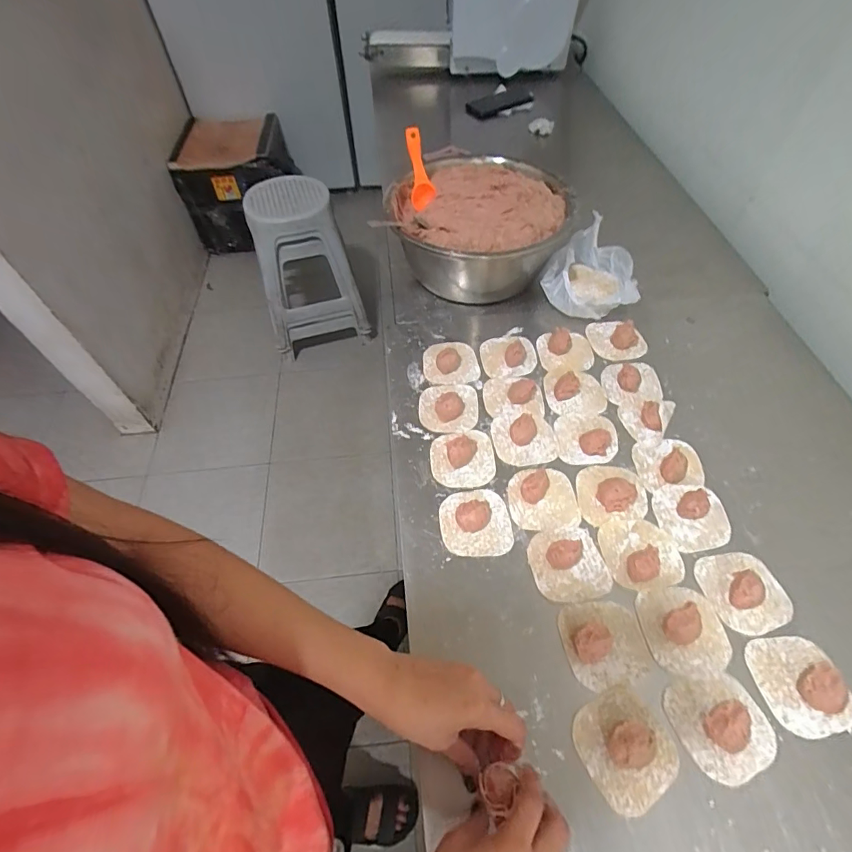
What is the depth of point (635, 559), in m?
0.466
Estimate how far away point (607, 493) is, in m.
0.520
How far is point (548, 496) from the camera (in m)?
0.514
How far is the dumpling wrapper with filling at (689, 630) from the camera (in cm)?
43.7
